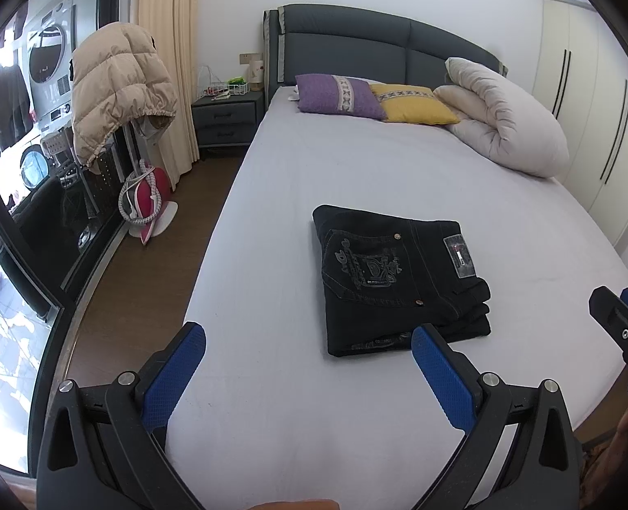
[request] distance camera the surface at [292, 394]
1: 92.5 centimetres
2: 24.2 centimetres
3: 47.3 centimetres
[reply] 2
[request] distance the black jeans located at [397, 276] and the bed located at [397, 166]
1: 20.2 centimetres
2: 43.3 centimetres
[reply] 2
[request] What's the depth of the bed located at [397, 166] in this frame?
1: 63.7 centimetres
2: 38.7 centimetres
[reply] 1
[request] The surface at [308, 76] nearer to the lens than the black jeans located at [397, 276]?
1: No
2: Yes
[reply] 1
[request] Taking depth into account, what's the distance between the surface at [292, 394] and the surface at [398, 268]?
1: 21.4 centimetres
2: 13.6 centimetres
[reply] 1
